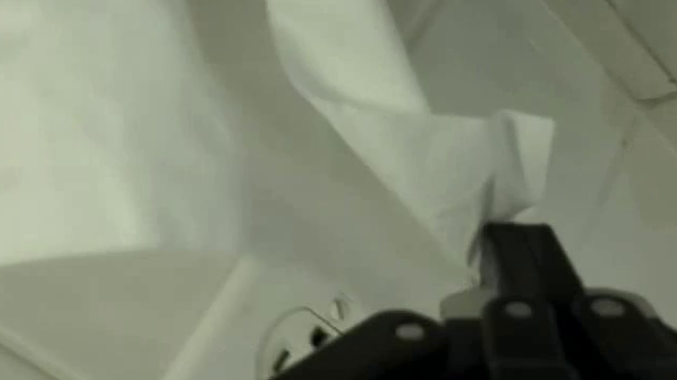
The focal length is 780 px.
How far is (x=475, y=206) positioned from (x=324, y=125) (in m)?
0.094

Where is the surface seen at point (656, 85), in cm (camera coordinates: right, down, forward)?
(13.8, -4.6, 33.1)

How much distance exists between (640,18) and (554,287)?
8.24 inches

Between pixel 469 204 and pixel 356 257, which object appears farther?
pixel 356 257

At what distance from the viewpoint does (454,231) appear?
6.74 inches

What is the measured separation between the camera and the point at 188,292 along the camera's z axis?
0.729ft

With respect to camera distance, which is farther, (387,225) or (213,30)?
(387,225)

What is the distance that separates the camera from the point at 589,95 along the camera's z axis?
0.329 meters

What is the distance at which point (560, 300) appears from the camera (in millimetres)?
131

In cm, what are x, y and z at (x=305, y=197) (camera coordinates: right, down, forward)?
(-1.0, 0.2, 24.6)

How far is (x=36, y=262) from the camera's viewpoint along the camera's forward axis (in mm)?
203

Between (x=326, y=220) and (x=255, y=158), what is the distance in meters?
0.030

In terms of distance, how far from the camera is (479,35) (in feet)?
0.975

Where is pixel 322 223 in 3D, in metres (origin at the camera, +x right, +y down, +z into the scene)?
(-0.005, 0.011, 0.248)

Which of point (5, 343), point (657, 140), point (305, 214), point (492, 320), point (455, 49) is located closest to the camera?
point (492, 320)

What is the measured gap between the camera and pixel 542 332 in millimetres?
118

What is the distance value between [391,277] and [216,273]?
0.062 meters

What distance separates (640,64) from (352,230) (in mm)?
158

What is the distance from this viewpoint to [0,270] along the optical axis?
19.9 centimetres

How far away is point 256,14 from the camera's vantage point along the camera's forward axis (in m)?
0.244

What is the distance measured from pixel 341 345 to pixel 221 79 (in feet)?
0.450

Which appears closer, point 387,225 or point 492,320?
point 492,320

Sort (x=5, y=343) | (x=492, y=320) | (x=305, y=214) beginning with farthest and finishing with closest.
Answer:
(x=305, y=214)
(x=5, y=343)
(x=492, y=320)
